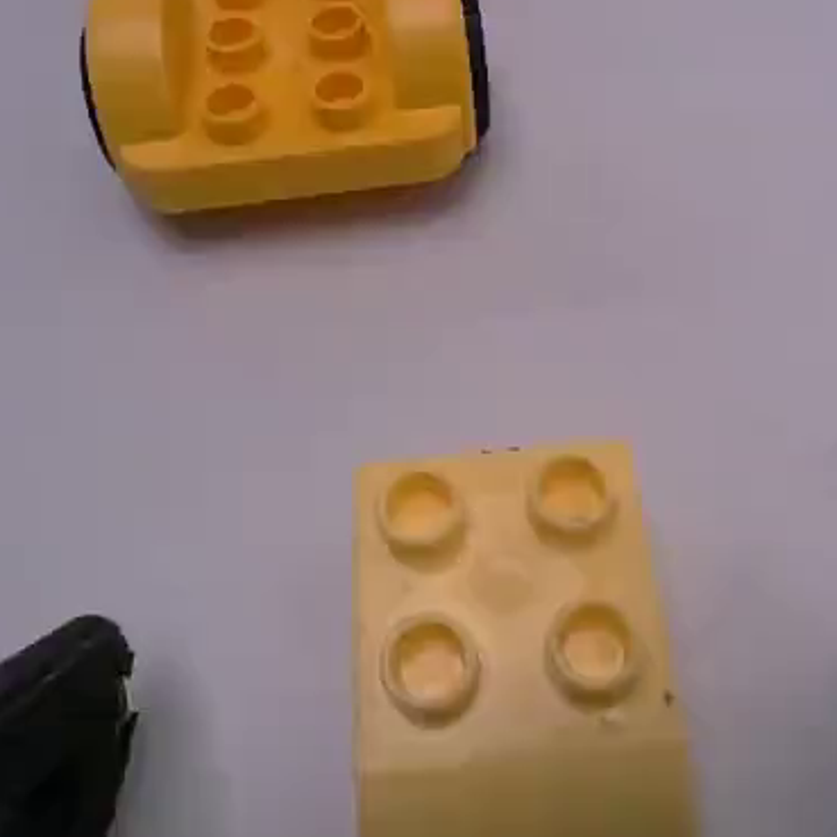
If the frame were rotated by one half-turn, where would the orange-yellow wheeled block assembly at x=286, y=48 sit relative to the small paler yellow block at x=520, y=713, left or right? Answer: right
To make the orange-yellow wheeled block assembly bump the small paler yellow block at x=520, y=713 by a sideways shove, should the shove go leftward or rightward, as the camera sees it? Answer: rightward
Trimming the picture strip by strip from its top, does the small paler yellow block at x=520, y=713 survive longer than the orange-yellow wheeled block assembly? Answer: yes
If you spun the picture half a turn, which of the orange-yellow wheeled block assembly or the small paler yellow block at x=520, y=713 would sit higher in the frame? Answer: the small paler yellow block
